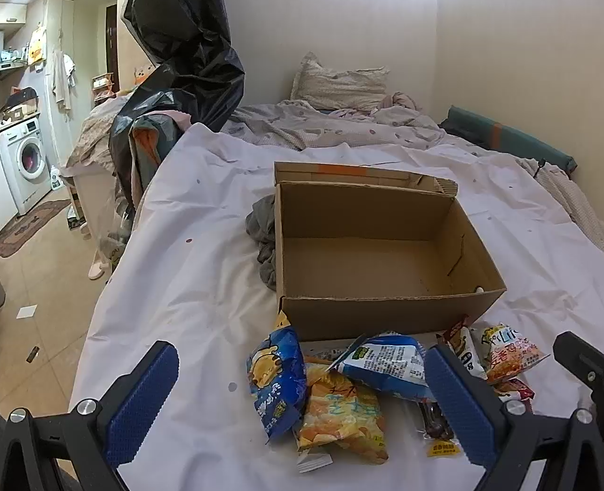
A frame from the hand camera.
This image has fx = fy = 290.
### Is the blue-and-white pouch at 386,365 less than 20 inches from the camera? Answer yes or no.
yes

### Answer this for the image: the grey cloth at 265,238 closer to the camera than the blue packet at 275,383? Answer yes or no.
no

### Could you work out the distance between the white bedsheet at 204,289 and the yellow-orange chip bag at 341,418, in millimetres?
around 261 millimetres

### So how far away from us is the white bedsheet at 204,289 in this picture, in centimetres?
around 38.9 centimetres

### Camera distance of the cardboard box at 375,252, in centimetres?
around 44.8 centimetres

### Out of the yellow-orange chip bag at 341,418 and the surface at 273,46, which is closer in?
the yellow-orange chip bag at 341,418

